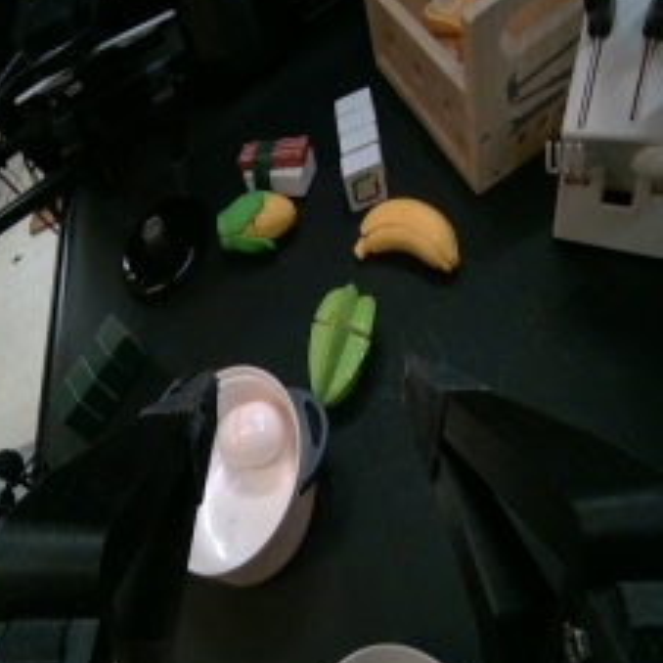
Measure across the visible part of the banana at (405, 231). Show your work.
Actual span ≈ 7.5 cm
Edge pixels: (362, 225), (455, 238)
Span in the image = √((455 - 362)² + (238 - 225)²) = 94 px
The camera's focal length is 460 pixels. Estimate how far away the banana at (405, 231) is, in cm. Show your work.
Depth = focal length · actual span / span in the image = 460 · 7.5 / 94 = 36.7 cm
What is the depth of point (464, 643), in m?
0.257
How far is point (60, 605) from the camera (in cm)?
7.0
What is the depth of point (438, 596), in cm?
27.2
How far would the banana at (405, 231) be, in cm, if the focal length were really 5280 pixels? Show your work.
Depth = focal length · actual span / span in the image = 5280 · 7.5 / 94 = 421.3 cm
